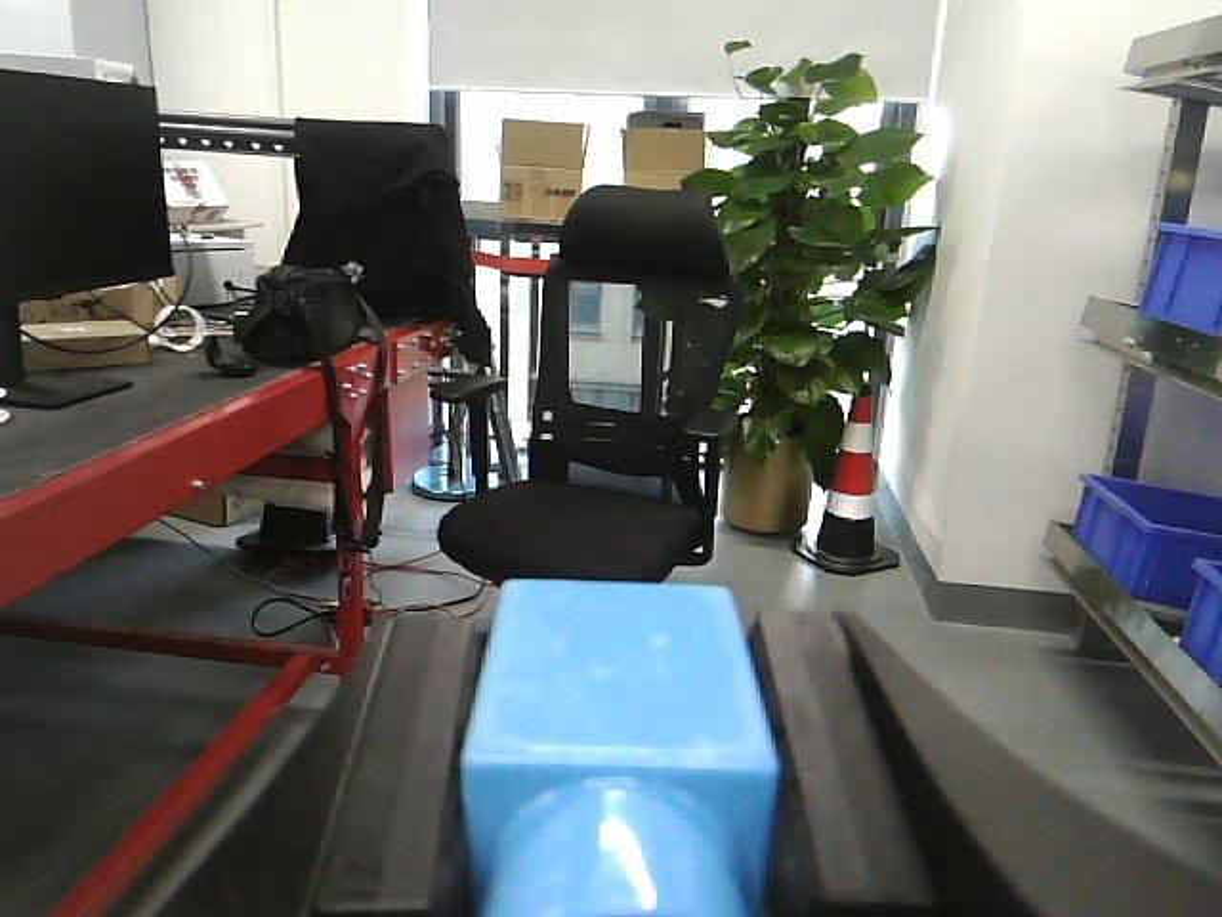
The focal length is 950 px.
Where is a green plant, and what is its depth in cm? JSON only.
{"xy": [812, 249], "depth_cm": 263.1}
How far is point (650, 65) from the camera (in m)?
3.098
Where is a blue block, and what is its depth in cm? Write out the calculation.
Location: (621, 765)
Opposite edges: (464, 748), (774, 748)
Size in pixels = 774 - 464 = 310 px
Physical size ≈ 2.7 cm
Depth = focal length · physical size / size in pixels = 950 · 2.7 / 310 = 8.3 cm
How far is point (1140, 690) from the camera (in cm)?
212.2
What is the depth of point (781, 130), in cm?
266.5
